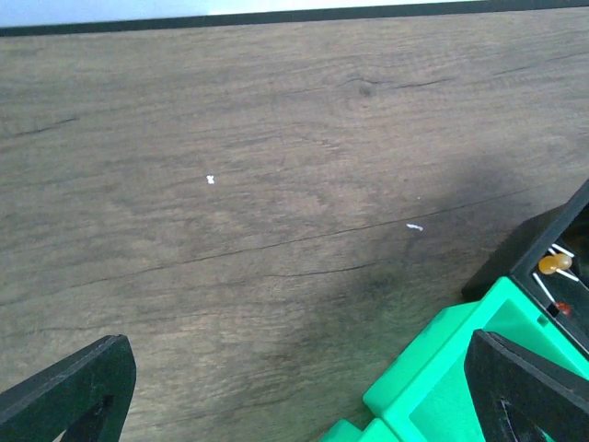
Question: Out of point (217, 306) and point (548, 394), which is closer in?
Answer: Of point (217, 306) and point (548, 394), the camera is closer to point (548, 394).

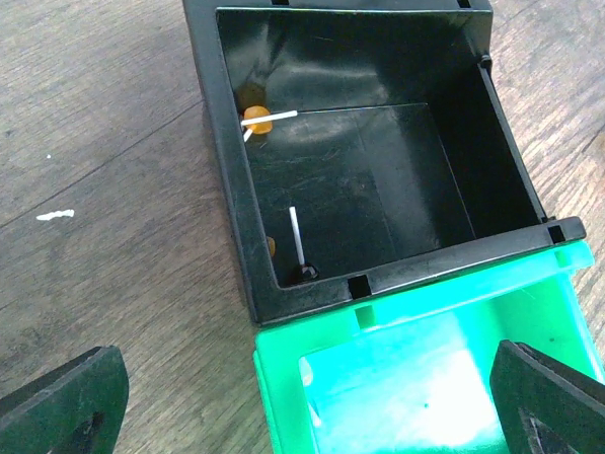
Question: Out of point (429, 238) and point (246, 353), which is closer in?
Answer: Of point (429, 238) and point (246, 353), the camera is closer to point (246, 353).

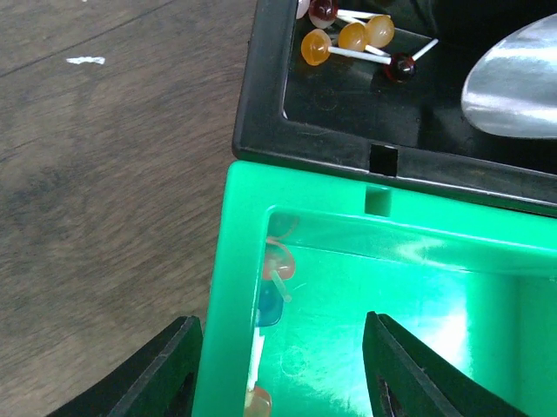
Question: Out of point (458, 174) and point (71, 311), which is closer in?
Answer: Of point (458, 174) and point (71, 311), the camera is closer to point (458, 174).

